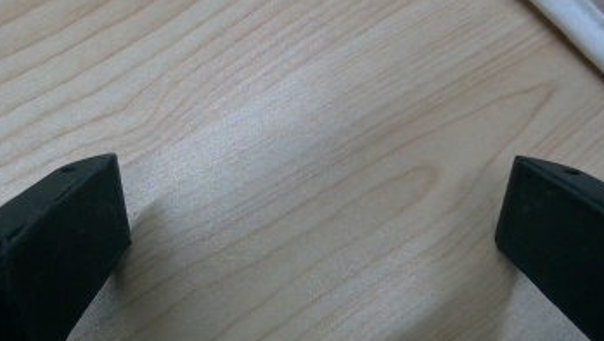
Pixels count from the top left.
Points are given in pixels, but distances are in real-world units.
The estimated distance from the point at (371,25) to the point at (483,38) is 4 centimeters.
Of the point at (241,277) and the point at (483,38), the lower depth value goes to the point at (241,277).
The Euclidean distance from the pale grained wooden table seen at (282,144) to the point at (447,44) measures 6 centimeters.
Along the camera's viewing axis, the pale grained wooden table seen at (282,144) is 11 centimeters out.
Between the point at (447,44) and the point at (170,274), the one lying at greater depth is the point at (447,44).
Between the point at (244,218) and the point at (371,25), the one that lies farther from the camera is the point at (371,25).
The distance separating the point at (244,218) and the point at (16,111) is roughly 7 centimeters.
The point at (170,274) and the point at (241,277) sit about 2 centimeters from each other.
